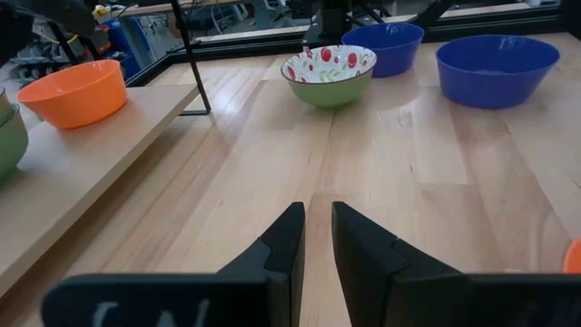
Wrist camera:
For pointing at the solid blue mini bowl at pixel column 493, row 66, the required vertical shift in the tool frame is up.
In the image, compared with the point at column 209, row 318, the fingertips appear higher.
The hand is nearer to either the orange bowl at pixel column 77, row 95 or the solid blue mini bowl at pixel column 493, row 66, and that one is the orange bowl.
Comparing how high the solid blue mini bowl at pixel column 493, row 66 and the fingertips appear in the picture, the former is higher.
